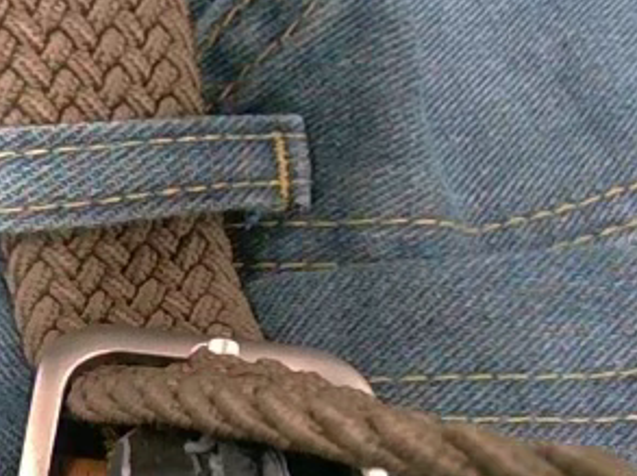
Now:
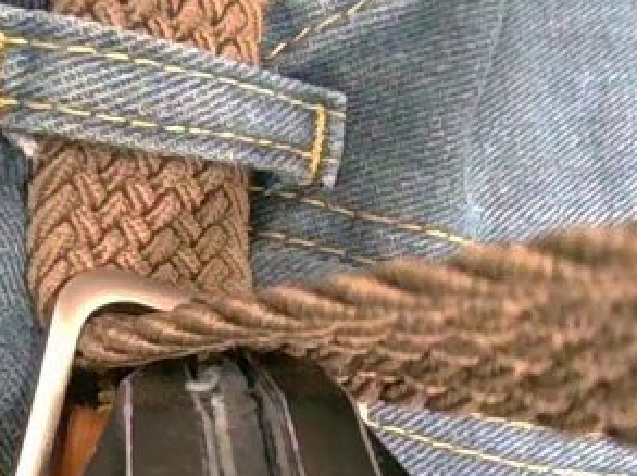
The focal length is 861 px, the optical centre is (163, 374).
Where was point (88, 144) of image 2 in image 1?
[33, 232]
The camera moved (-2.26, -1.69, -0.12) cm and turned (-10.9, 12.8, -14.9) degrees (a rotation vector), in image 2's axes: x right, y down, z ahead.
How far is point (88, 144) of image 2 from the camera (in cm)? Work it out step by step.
In image 1: (33, 232)
Lens distortion: small
Without the rotation = (33, 232) rotated by (10.9, -12.8, 14.9) degrees = (-116, -16)
Shift in x = -116 - 88 = -204 px
Pixels from centre = -116 - 163 = -279 px
Depth = (focal length * move right - pixels from centre * move ahead) / shift = (861 * (-2.26) - (-279) * (-0.12)) / (-204) = (-1945.86 - 33.48) / (-204) = -1979.34 / (-204) = 9.7 cm
